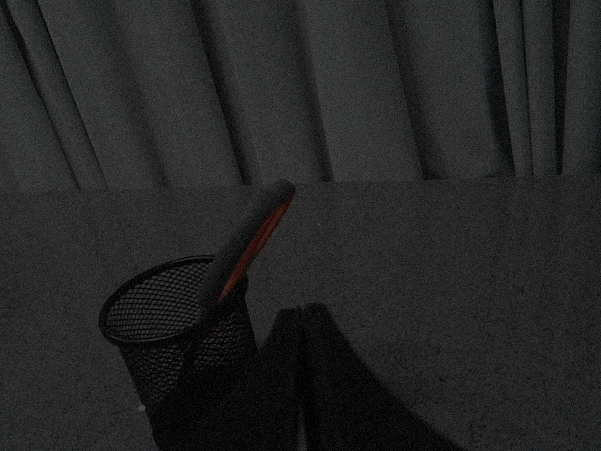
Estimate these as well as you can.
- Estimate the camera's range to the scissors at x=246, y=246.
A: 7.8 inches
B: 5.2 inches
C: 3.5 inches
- A: 7.8 inches
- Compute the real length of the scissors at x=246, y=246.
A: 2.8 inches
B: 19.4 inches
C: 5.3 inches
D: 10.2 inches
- A: 2.8 inches
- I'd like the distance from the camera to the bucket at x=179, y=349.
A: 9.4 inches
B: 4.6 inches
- A: 9.4 inches
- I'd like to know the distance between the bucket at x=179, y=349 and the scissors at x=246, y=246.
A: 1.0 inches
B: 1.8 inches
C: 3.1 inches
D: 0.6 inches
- C: 3.1 inches
